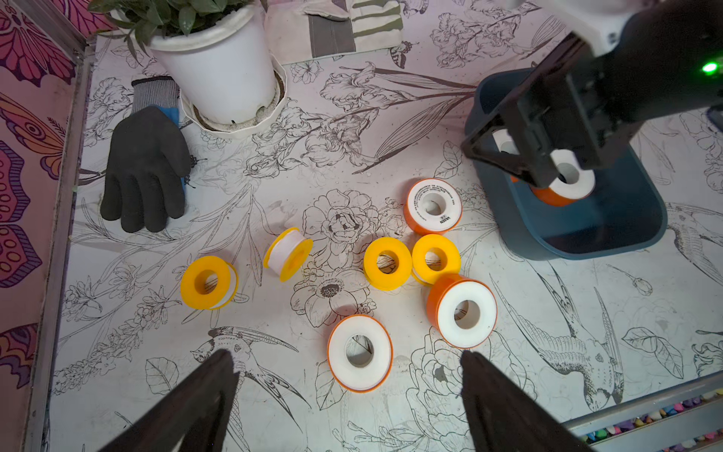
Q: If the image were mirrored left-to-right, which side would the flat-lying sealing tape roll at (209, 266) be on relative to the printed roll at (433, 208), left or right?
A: right
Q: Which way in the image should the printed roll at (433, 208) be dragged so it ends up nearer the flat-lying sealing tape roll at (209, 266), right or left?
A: left
